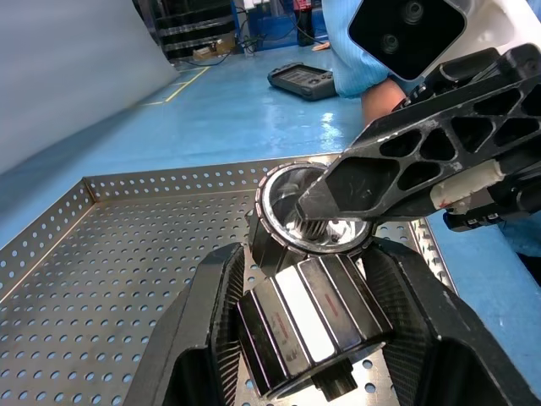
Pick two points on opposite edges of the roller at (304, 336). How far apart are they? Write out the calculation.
Real size: about 3.4 cm
Opposite edges: (247, 365), (375, 301)
Apparent size = sqrt((375 - 247)^2 + (365 - 301)^2) = 143 px
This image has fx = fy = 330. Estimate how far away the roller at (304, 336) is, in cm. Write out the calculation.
Distance = focal length * real size / apparent size = 330 * 3.4 / 143 = 7.8 cm
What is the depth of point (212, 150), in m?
0.514
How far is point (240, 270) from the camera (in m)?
0.093
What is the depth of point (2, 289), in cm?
31.3
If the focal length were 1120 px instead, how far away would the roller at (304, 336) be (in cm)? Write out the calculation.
Distance = focal length * real size / apparent size = 1120 * 3.4 / 143 = 26.6 cm
